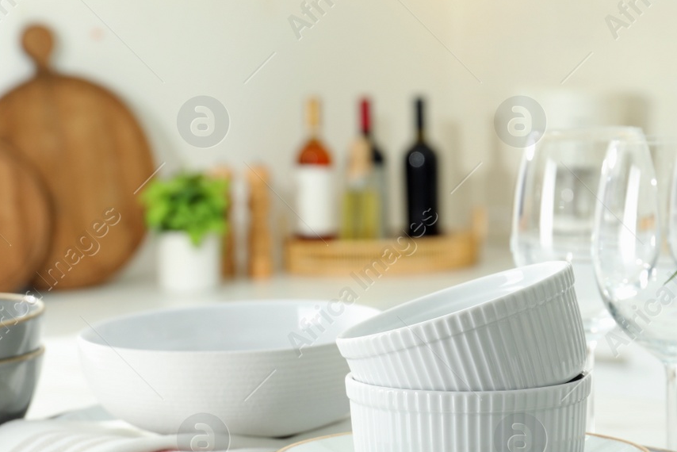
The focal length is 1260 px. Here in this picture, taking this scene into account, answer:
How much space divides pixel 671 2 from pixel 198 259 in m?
1.09

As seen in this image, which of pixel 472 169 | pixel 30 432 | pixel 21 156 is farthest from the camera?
pixel 472 169

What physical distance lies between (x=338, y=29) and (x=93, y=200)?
2.23ft

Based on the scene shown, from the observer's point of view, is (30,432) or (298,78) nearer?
(30,432)

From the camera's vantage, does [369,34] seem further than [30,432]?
Yes

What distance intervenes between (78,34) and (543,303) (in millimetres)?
2148

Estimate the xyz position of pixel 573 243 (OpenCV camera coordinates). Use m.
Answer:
(0.17, 0.01, 0.89)

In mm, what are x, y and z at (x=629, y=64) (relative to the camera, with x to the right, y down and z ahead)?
(614, -340, 2653)

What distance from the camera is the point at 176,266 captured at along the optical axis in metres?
2.57

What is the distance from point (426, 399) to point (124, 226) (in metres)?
2.13

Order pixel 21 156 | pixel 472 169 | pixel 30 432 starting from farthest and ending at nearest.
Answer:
pixel 472 169 > pixel 21 156 > pixel 30 432

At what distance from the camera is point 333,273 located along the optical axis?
2.68m

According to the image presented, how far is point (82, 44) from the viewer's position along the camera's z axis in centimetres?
262

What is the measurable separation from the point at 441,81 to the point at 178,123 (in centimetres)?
67

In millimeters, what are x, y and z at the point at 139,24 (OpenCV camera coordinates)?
(-418, -423, 2676)

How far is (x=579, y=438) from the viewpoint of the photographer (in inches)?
24.8

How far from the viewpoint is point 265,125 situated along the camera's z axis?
2.80 metres

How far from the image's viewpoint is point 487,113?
9.69 feet

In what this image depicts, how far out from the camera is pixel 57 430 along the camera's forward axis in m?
0.83

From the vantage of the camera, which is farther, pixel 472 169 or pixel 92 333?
pixel 472 169

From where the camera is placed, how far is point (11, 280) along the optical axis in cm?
249

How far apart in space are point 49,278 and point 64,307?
0.58 ft

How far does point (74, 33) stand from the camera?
2.61m
